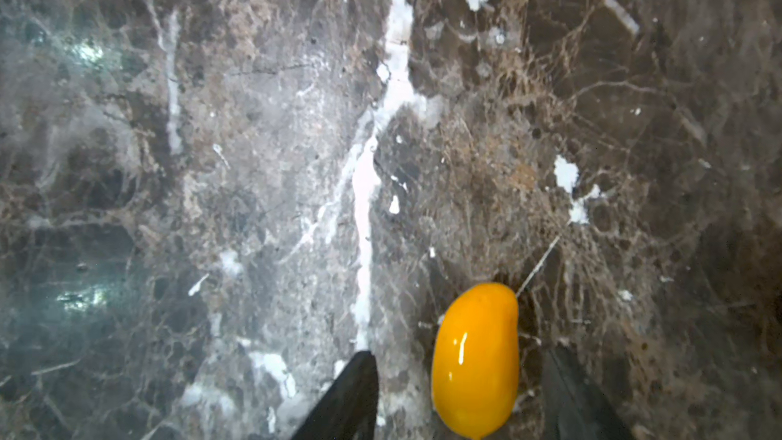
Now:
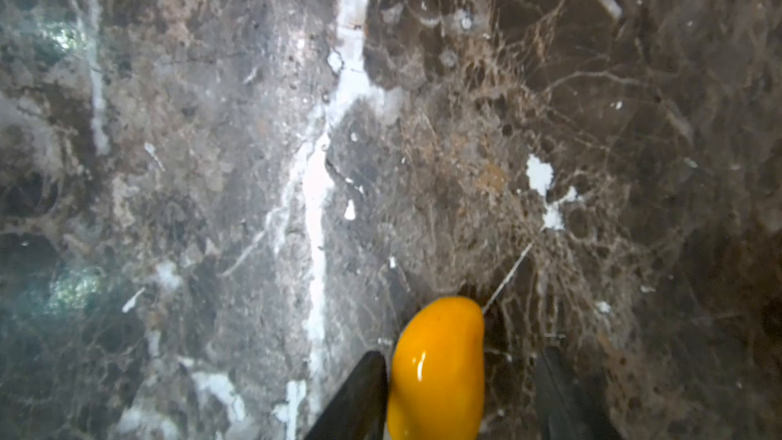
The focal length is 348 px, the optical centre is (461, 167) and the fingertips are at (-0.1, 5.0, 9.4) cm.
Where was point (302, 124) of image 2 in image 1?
[353, 128]
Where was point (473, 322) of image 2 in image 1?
[509, 306]
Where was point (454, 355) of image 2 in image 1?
[492, 336]
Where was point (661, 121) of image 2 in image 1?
[677, 126]
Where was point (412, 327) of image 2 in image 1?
[454, 310]
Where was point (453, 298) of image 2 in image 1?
[489, 284]
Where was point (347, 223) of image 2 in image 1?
[391, 216]
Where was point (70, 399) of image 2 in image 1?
[139, 375]
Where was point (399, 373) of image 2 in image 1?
[442, 352]
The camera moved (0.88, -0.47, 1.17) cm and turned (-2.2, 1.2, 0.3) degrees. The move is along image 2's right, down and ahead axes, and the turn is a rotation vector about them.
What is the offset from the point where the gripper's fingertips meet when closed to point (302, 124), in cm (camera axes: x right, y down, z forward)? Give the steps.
Same point in image 1: (353, 128)
Lens distortion: small
With the camera's turn undone = (353, 128) rotated by (2.2, -1.2, -0.3) degrees = (344, 115)
Shift in x = 344 − 302 = 42 px
Pixels from centre = 344 − 461 = -117 px
Depth = (focal length × move right − pixels from centre × move ahead) ÷ shift = (348 × 0.88 − (-117) × 1.17) ÷ 42 = (306.24 − (-136.89)) ÷ 42 = 443.13 ÷ 42 = 10.6 cm
Right of the camera = (x − centre x) × depth ÷ focal length = (302 − 461) × 10.6 ÷ 348 = -4.8 cm
Down from the camera = (y − centre y) × depth ÷ focal length = (124 − 167) × 10.6 ÷ 348 = -1.3 cm
Offset = (right, down, depth) − fingertips = (-4.8, -1.3, 10.6) − (-0.1, 5.0, 9.4) = (-4.7, -6.3, 1.2) cm
Between the fingers? no
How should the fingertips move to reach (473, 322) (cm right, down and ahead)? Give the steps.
Same point in image 1: (509, 306)
Lens distortion: small
With the camera's turn undone = (509, 306) rotated by (2.2, -1.2, -0.3) degrees = (502, 290)
Shift in y = 290 − 322 = -32 px
Pixels from centre = 290 − 167 = 123 px
Depth = (focal length × move down − pixels from centre × move ahead) ÷ shift = (348 × (-0.47) − 123 × 1.17) ÷ (-32) = (-163.56 − 143.91) ÷ (-32) = -307.47 ÷ (-32) = 9.6 cm
Right of the camera ≈ 0.3 cm
Down from the camera ≈ 4.0 cm
Offset = (right, down, depth) − fingertips = (0.3, 4.0, 9.6) − (-0.1, 5.0, 9.4) = (0.4, -1.0, 0.2) cm
Between the fingers? maybe
